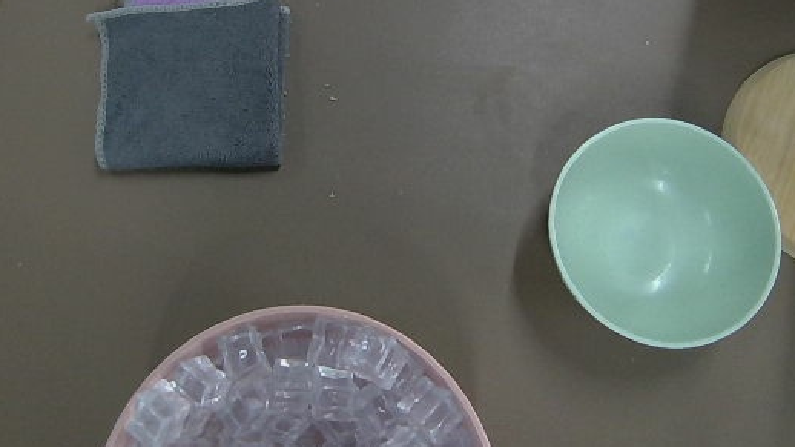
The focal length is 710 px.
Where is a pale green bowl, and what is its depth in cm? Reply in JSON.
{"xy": [662, 218], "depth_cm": 46.0}
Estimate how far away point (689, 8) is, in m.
0.508
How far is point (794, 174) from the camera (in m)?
0.468
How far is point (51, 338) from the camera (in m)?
0.454
